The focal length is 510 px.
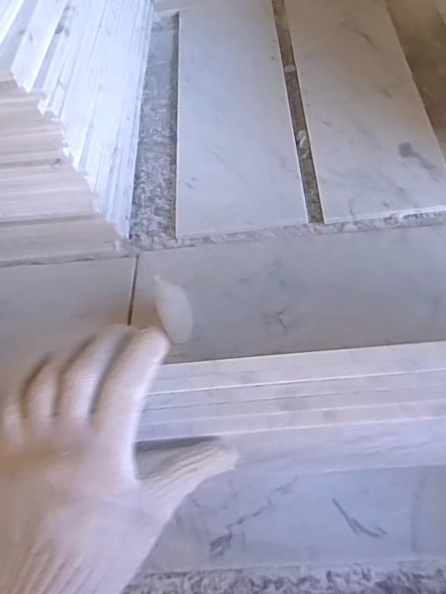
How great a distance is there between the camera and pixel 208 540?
434mm

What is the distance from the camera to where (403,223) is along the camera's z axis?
0.551 m

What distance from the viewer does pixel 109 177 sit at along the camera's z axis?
0.561m

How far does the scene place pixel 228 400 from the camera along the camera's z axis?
32.5 centimetres

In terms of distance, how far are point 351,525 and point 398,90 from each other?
0.519 meters

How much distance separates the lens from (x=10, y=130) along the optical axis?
1.432 feet

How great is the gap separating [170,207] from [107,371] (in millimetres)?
347

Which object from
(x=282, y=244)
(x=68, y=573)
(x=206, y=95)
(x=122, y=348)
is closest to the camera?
(x=68, y=573)

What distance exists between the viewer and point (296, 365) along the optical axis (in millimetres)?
328

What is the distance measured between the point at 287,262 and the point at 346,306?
0.079 m

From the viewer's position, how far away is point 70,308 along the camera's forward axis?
0.566 metres

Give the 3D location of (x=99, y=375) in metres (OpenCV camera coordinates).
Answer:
(-0.069, 0.043, 0.304)

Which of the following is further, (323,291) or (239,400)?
(323,291)

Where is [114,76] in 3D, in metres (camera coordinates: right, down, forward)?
(-0.128, -0.263, 0.591)

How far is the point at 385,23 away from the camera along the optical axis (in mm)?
709

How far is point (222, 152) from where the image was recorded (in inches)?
24.89

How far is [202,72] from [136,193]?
22.7 cm

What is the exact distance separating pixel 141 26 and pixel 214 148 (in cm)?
24.4

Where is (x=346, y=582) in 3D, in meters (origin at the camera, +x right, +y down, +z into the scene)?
(0.097, 0.218, 0.412)

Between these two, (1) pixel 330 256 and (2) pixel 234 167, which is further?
(2) pixel 234 167

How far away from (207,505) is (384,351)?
0.216 meters

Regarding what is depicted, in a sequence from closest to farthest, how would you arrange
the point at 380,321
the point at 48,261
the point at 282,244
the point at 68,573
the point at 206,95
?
the point at 68,573
the point at 380,321
the point at 282,244
the point at 48,261
the point at 206,95

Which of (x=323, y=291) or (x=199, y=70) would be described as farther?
(x=199, y=70)
